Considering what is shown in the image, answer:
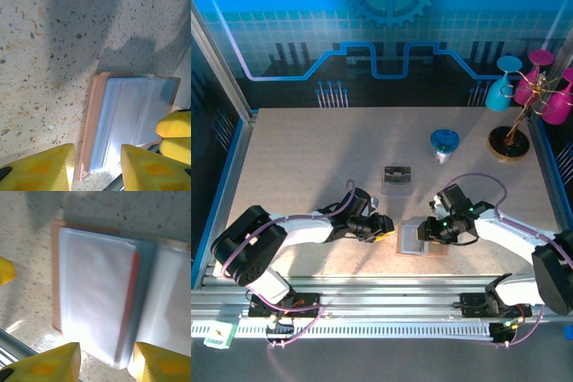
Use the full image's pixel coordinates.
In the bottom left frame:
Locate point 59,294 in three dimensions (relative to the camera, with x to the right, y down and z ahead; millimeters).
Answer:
(-35, 8, 164)

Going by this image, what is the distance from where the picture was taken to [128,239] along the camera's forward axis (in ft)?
0.31

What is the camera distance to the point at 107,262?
10.5 cm

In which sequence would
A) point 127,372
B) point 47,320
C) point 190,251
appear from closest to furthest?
point 190,251 → point 127,372 → point 47,320

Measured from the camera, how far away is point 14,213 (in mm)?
166

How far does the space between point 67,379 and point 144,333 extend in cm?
7.1

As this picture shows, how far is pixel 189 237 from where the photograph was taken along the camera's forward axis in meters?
0.09

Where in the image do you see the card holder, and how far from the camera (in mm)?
(90, 286), 119 mm

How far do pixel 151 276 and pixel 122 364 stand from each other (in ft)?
0.24

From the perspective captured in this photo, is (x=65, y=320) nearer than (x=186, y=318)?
No

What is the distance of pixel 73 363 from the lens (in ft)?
0.25

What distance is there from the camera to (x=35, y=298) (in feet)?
0.62

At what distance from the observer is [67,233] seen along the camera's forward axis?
0.390 feet

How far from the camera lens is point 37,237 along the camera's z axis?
15.7cm

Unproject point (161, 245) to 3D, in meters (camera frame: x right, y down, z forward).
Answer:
(0.038, -0.024, 0.096)

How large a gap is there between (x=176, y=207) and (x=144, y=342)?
7.3 centimetres

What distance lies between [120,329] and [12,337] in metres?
0.22

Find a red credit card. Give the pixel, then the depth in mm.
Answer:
(131, 299), 105 mm

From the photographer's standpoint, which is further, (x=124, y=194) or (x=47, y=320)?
(x=47, y=320)
